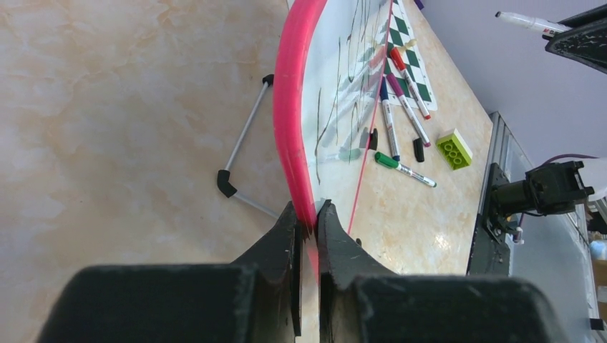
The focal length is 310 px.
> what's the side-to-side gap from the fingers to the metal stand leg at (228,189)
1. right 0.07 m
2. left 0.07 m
2
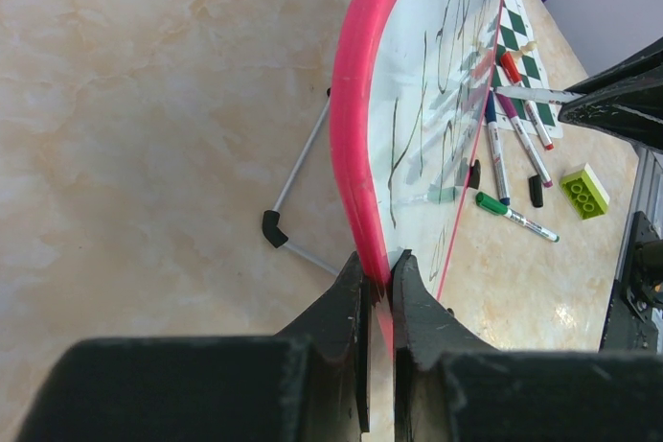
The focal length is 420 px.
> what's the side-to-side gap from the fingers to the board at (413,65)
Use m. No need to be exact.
Right 0.01 m
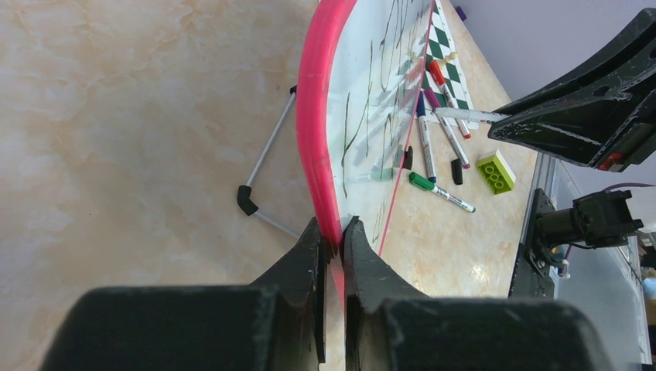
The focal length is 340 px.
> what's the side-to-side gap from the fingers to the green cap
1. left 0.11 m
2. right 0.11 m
2
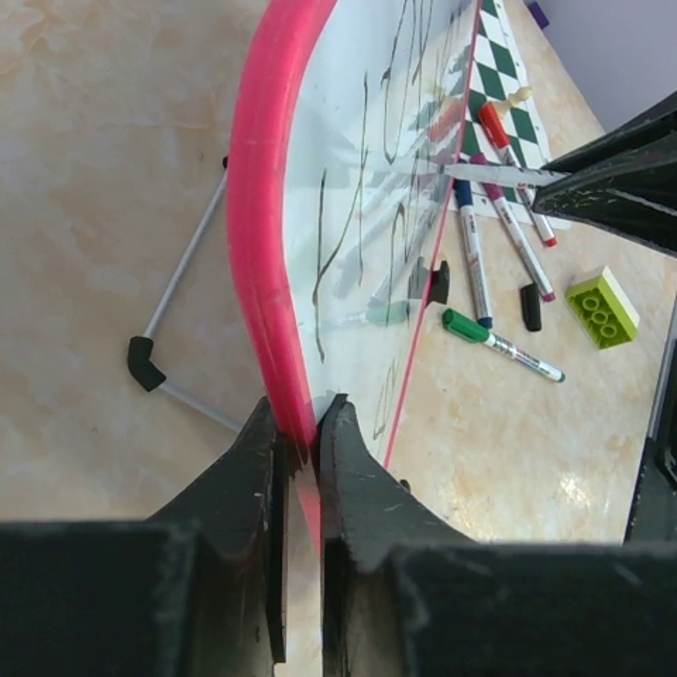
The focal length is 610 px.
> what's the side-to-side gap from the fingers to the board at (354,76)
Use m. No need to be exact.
Right 0.01 m
